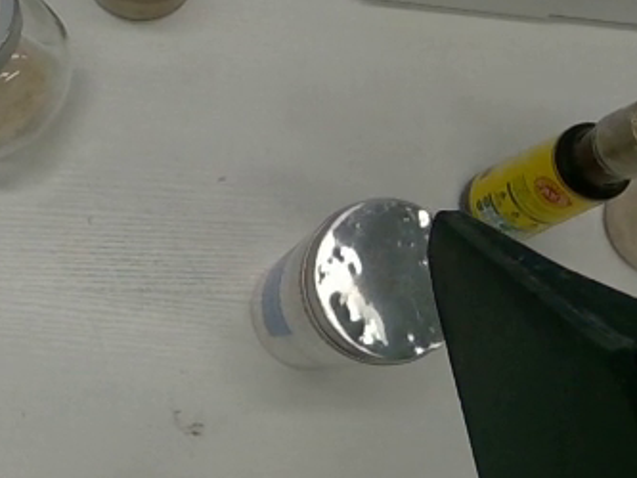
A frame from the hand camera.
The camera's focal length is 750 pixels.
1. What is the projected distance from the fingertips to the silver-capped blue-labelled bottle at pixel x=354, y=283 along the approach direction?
1.7in
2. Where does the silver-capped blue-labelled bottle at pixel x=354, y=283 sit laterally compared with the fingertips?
right: 1.8in
